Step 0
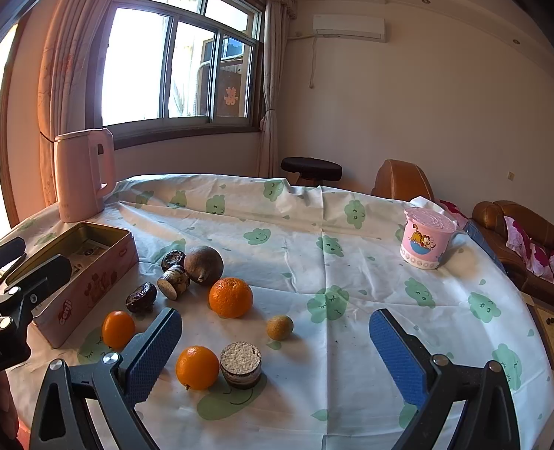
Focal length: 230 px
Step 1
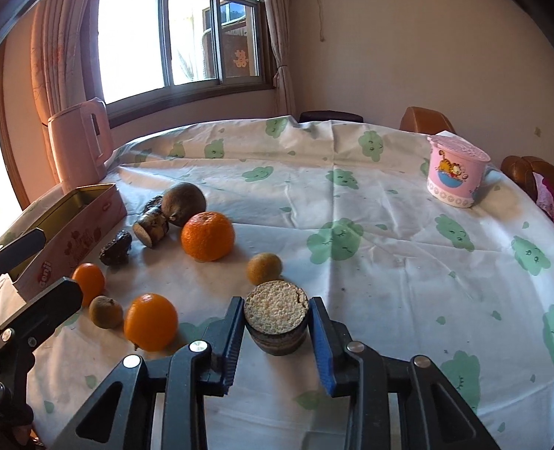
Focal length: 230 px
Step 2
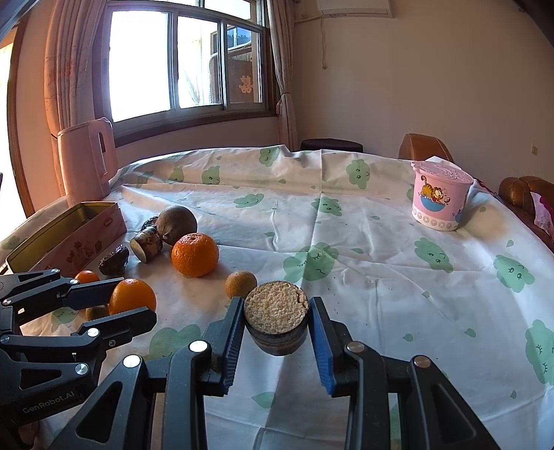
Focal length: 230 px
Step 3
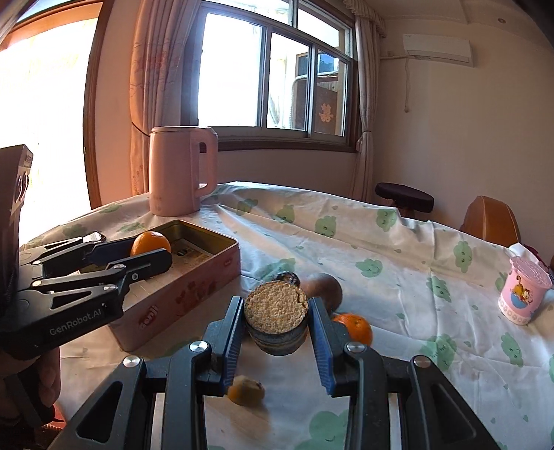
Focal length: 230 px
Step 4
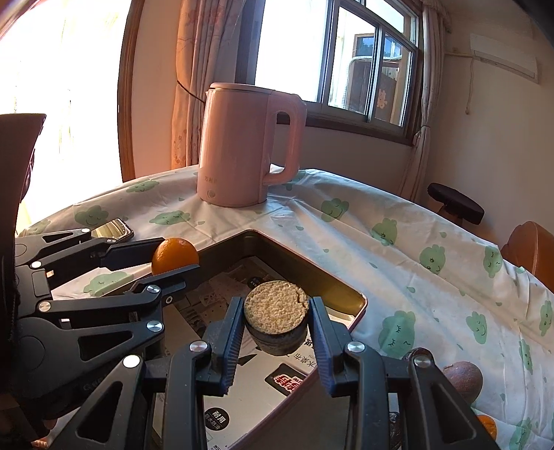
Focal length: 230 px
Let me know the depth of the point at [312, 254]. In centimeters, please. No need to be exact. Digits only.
30
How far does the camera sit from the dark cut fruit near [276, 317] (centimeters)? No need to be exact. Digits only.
10
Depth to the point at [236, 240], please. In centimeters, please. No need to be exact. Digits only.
24
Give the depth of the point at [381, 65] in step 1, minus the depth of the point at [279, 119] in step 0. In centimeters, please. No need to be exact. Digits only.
-81
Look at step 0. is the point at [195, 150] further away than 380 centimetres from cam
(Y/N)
N
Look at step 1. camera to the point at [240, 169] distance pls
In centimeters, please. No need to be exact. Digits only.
36
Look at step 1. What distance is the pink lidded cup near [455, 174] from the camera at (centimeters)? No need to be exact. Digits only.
23
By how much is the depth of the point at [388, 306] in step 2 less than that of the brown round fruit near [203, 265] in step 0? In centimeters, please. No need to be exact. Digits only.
8
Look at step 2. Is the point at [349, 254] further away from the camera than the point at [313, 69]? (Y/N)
N
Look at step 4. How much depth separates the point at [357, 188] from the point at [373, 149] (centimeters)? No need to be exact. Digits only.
125
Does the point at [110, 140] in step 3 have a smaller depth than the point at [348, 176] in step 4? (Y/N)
Y
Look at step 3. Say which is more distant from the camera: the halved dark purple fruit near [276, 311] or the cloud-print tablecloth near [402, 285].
cloud-print tablecloth
